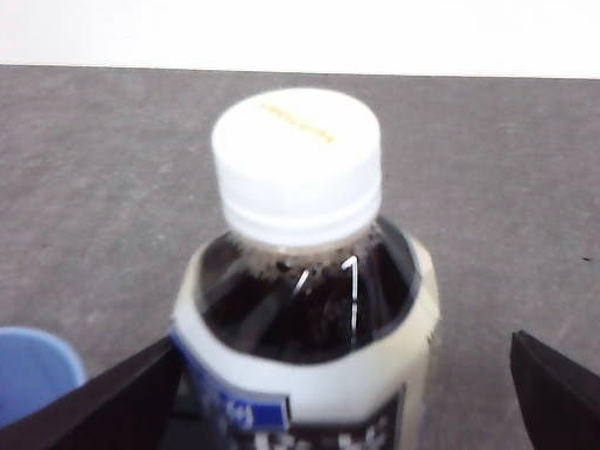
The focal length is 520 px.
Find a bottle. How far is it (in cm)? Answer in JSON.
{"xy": [305, 314], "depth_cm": 10.0}
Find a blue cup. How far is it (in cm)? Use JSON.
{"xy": [20, 369], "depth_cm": 18.9}
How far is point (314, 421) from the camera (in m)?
0.104
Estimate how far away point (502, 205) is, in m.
0.408
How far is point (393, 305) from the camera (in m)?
0.105
